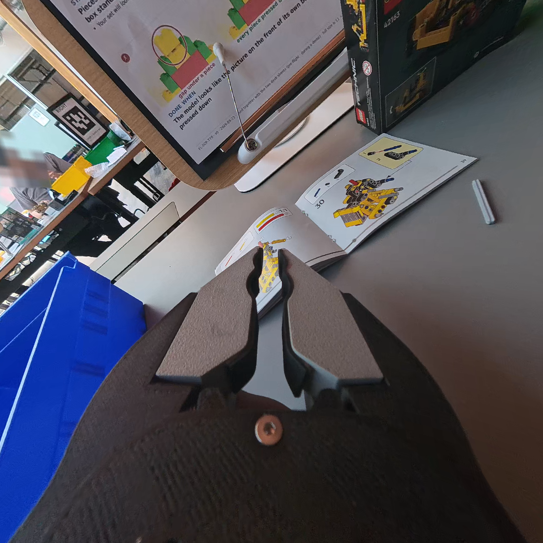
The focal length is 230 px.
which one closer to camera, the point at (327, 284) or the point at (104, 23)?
the point at (327, 284)
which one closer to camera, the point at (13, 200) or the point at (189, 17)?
the point at (189, 17)
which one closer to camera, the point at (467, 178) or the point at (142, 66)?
the point at (467, 178)
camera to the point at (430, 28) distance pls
about 18.7 centimetres
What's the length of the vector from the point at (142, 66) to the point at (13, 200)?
about 207.1 centimetres
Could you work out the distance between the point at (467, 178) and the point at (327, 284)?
about 16.0 centimetres
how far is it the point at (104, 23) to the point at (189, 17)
about 7.2 centimetres
